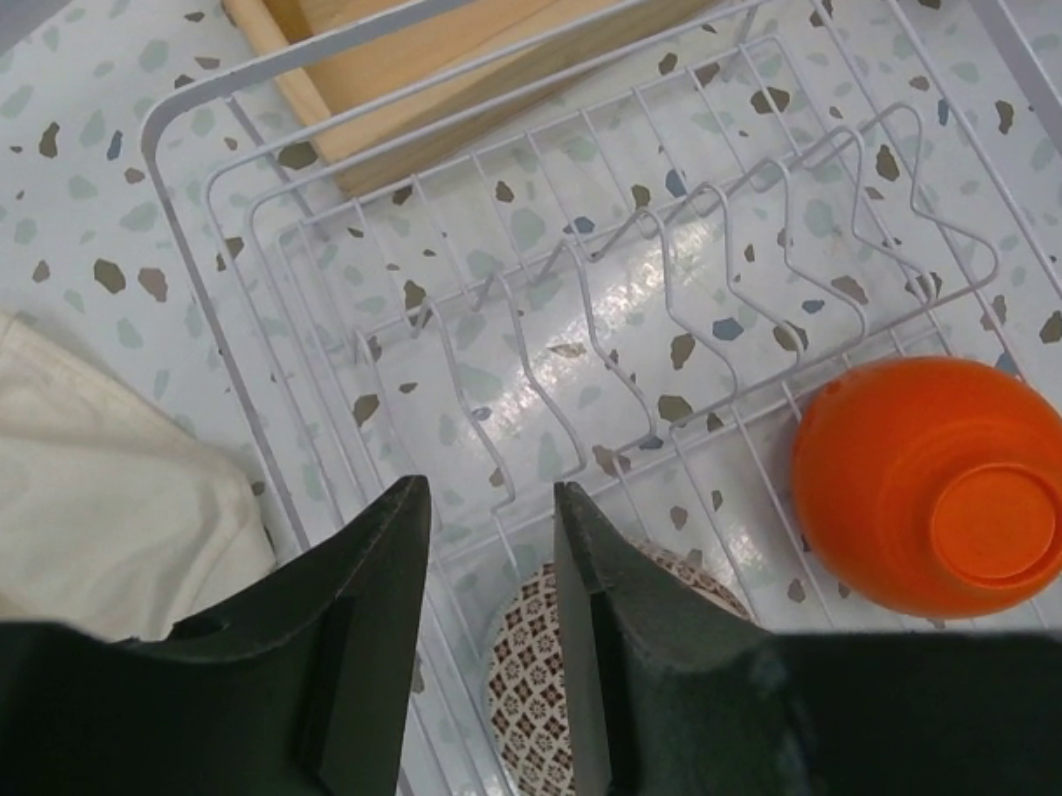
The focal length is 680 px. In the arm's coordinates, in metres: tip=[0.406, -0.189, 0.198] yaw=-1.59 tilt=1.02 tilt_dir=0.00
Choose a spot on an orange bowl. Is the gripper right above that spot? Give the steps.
Orange bowl: at (933, 465)
Going straight down, the gripper lands at: (511, 500)
Offset right in the picture ≈ 0.157 m
Offset up in the picture ≈ 0.012 m
Picture right, in the arm's axes = (cos(yaw), sin(yaw)) = (cos(-1.59), sin(-1.59)) = (-0.019, -1.000)
Picture up, in the arm's axes = (-sin(yaw), cos(yaw)) = (1.000, -0.019)
Move = offset right × picture right + offset up × picture up = 0.157 × (-0.019, -1.000) + 0.012 × (1.000, -0.019) = (0.009, -0.157) m
New position = tip + move = (0.406, -0.189) + (0.009, -0.157) = (0.415, -0.346) m
Distance to move = √(0.009² + (-0.157)²) = 0.157 m
Lined up (within 0.02 m)? 0.157 ≥ 0.02, so no
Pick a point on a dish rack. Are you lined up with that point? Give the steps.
Dish rack: at (608, 299)
Going straight down, the gripper lands at: (511, 500)
Offset right in the picture ≈ 0.048 m
Offset up in the picture ≈ 0.101 m
Picture right, in the arm's axes = (cos(yaw), sin(yaw)) = (cos(-1.59), sin(-1.59)) = (-0.019, -1.000)
Picture up, in the arm's axes = (-sin(yaw), cos(yaw)) = (1.000, -0.019)
Move = offset right × picture right + offset up × picture up = 0.048 × (-0.019, -1.000) + 0.101 × (1.000, -0.019) = (0.100, -0.050) m
New position = tip + move = (0.406, -0.189) + (0.100, -0.050) = (0.506, -0.239) m
Distance to move = √(0.100² + (-0.050)²) = 0.112 m
Lined up (within 0.02 m)? 0.112 ≥ 0.02, so no
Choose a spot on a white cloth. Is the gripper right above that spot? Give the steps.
White cloth: at (110, 526)
Going straight down, the gripper lands at: (511, 500)
Offset right in the picture ≈ -0.172 m
Offset up in the picture ≈ -0.013 m
Picture right, in the arm's axes = (cos(yaw), sin(yaw)) = (cos(-1.59), sin(-1.59)) = (-0.019, -1.000)
Picture up, in the arm's axes = (-sin(yaw), cos(yaw)) = (1.000, -0.019)
Move = offset right × picture right + offset up × picture up = -0.172 × (-0.019, -1.000) + (-0.013) × (1.000, -0.019) = (-0.010, 0.172) m
New position = tip + move = (0.406, -0.189) + (-0.010, 0.172) = (0.396, -0.017) m
Distance to move = √((-0.010)² + 0.172²) = 0.172 m
Lined up (within 0.02 m)? 0.172 ≥ 0.02, so no
